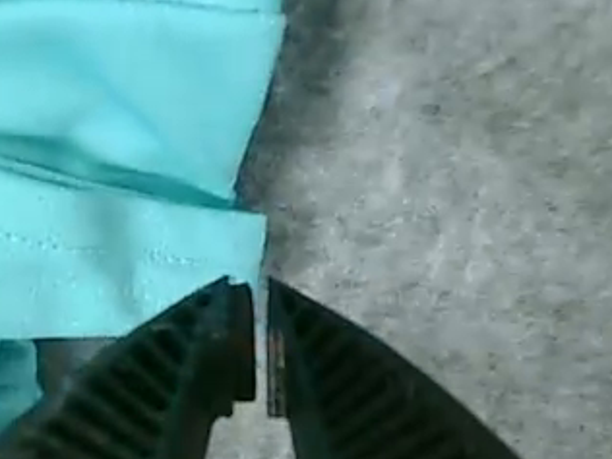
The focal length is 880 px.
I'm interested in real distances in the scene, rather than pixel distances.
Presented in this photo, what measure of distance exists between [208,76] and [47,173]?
3.3 centimetres

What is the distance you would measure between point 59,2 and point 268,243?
0.064 meters

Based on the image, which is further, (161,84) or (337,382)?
(161,84)

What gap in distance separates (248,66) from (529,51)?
0.172 feet

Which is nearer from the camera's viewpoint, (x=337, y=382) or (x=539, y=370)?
(x=337, y=382)

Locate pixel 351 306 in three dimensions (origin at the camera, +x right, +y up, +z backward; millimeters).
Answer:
(9, -16, -179)

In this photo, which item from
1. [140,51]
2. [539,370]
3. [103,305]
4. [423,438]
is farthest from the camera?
[539,370]

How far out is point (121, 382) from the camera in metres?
0.107

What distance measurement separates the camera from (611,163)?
0.533ft

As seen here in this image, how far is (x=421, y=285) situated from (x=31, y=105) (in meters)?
0.082

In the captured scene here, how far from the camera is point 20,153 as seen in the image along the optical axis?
0.145 m

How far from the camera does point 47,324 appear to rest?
15.5cm

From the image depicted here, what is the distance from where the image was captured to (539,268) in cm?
17.3

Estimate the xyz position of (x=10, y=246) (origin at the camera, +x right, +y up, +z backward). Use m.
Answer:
(-0.049, -0.003, -0.147)

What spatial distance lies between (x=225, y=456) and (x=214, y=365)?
0.089 meters

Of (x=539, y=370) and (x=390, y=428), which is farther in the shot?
(x=539, y=370)

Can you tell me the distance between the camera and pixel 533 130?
160mm

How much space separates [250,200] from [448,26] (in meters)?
0.049

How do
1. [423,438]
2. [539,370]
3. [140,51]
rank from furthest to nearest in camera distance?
[539,370], [140,51], [423,438]

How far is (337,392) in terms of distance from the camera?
10.7 centimetres

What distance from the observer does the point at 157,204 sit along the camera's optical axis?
15.1cm

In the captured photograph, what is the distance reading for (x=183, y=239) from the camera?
0.153 m

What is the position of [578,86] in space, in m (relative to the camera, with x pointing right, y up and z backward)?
(0.049, 0.026, -0.156)
